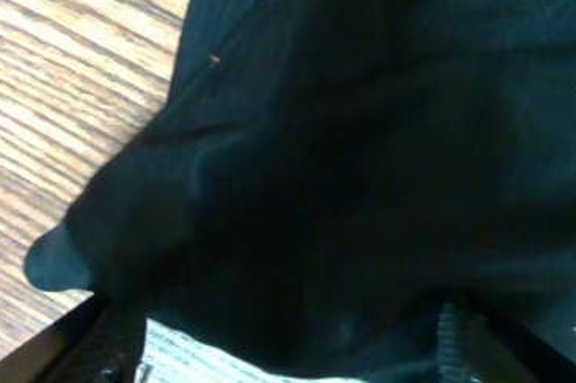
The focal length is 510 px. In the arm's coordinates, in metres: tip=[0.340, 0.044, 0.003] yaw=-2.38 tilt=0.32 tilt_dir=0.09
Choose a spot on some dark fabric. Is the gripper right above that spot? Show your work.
Dark fabric: pixel (477, 112)
Spot straight below the gripper: (301, 286)
Gap right in the picture ≈ 0.030 m
Gap up in the picture ≈ 0.037 m
Picture right, in the arm's axes = (cos(yaw), sin(yaw)) = (cos(-2.38), sin(-2.38)) = (-0.724, -0.690)
Picture up, in the arm's axes = (-sin(yaw), cos(yaw)) = (0.690, -0.724)
Move = gap right * picture right + gap up * picture up = 0.030 * (-0.724, -0.690) + 0.037 * (0.690, -0.724) = (0.004, -0.047) m
New position = tip + move = (0.340, 0.044) + (0.004, -0.047) = (0.344, -0.003) m
Length of the move = sqrt(0.004^2 + (-0.047)^2) = 0.047 m
Lined up (within 0.02 m)? 0.047 >= 0.02, so no
